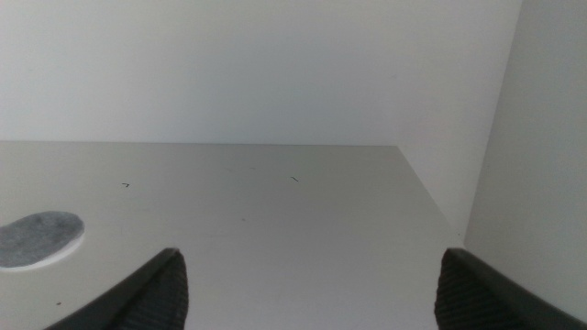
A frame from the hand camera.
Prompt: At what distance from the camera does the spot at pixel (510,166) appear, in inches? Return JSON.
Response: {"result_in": 24.0}

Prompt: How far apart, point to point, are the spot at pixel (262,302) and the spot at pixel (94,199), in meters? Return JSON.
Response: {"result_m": 0.258}

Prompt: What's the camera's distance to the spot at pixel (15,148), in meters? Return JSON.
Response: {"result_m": 0.601}

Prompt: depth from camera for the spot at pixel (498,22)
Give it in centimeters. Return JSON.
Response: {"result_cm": 58.8}

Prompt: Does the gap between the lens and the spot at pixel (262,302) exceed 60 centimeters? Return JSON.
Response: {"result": false}

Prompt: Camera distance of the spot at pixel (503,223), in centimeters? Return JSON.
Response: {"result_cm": 62.5}

